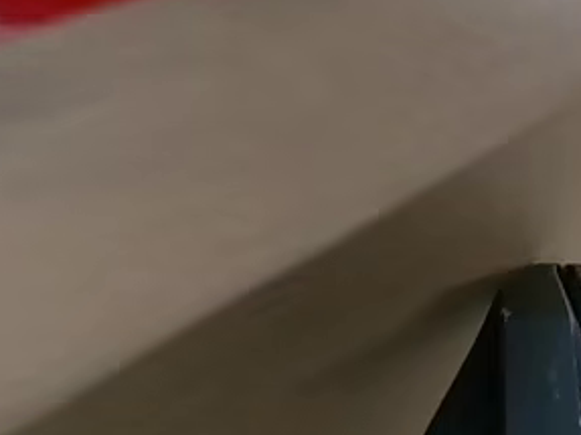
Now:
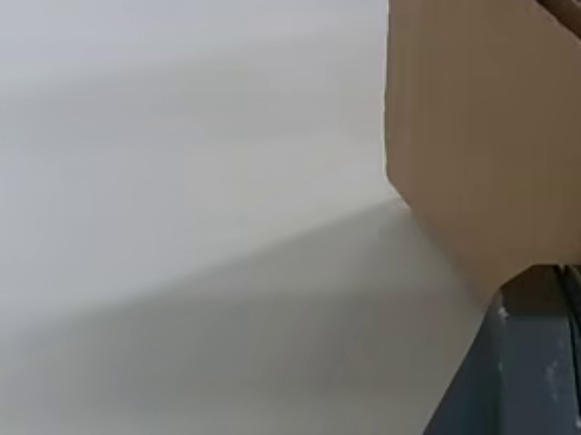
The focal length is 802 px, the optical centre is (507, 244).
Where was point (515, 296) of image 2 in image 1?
on the gripper
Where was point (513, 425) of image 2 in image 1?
on the gripper
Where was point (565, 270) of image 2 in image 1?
on the gripper
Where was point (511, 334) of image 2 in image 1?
on the gripper
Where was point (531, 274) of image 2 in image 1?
on the gripper
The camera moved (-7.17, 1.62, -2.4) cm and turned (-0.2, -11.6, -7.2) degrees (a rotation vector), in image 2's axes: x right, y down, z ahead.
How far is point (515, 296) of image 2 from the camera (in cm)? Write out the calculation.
Same point in image 1: it moves with the camera, so can't triangulate
Depth by eye: about 7.9 cm
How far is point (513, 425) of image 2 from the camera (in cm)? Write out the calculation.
Same point in image 1: it moves with the camera, so can't triangulate
Depth by eye: about 6.2 cm
